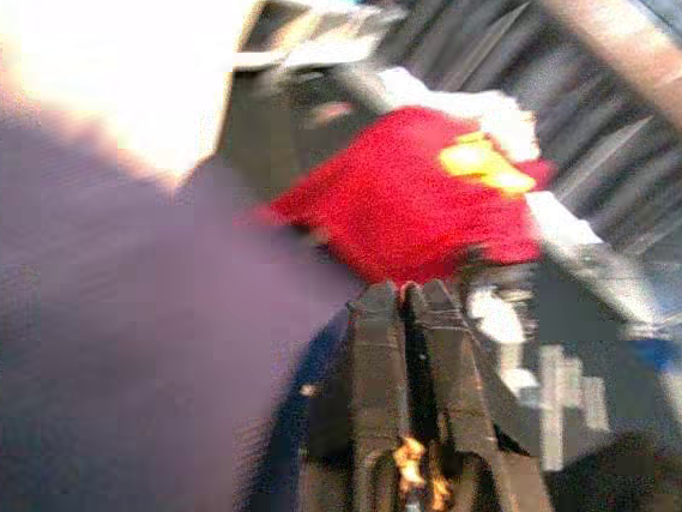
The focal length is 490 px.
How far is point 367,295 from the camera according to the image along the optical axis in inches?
3.31

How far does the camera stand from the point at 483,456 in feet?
0.203

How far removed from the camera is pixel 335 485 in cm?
6.1

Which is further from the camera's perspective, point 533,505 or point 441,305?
point 441,305

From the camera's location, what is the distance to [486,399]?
68 millimetres

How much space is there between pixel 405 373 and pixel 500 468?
0.059ft

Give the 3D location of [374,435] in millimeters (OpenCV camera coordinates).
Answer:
(4, 23, 63)

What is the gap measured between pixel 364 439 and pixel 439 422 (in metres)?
0.011

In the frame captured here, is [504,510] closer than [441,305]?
Yes

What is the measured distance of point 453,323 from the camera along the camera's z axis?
3.24 inches

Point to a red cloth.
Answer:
(421, 185)

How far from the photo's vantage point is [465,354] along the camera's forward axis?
0.074 m

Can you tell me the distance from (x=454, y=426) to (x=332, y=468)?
17 millimetres

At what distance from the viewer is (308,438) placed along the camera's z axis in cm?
7.3

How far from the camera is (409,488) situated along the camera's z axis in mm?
64

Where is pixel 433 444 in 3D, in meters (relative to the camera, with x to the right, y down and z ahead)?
(0.013, 0.026, 0.068)
